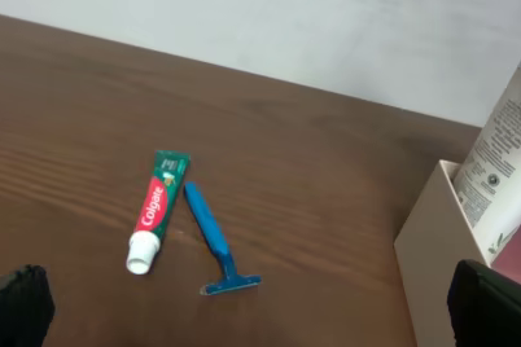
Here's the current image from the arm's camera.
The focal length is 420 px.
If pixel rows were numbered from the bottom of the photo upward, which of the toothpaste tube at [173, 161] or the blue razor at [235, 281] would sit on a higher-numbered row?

The toothpaste tube.

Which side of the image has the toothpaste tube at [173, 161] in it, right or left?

Left.

